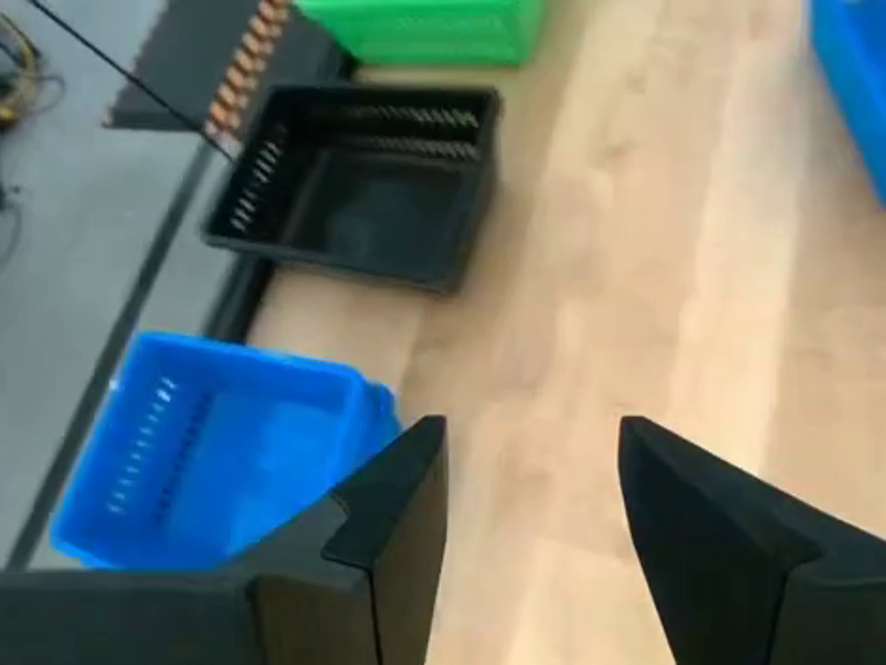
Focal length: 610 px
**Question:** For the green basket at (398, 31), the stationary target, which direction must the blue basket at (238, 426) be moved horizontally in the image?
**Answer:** Right

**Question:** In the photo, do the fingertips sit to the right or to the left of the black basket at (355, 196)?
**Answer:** Right

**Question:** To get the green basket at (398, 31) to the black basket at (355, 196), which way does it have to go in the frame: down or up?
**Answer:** Down

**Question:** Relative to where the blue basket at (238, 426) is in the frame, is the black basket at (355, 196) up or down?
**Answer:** Up

